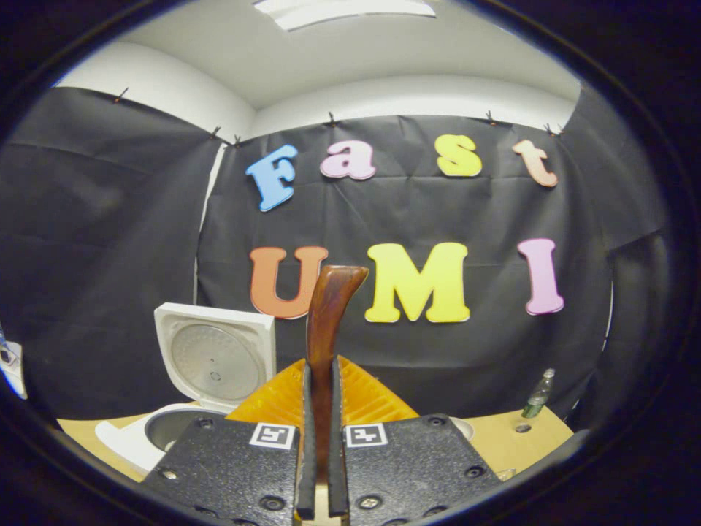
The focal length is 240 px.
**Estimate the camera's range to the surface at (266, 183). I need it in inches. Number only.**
35.4

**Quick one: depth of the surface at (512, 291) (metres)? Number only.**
0.629

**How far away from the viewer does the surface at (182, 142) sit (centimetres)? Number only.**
74.5

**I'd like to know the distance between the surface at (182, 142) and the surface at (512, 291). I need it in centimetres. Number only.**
150.2

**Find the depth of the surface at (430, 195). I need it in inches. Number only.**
30.4

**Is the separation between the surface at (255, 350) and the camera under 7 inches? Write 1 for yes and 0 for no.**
0

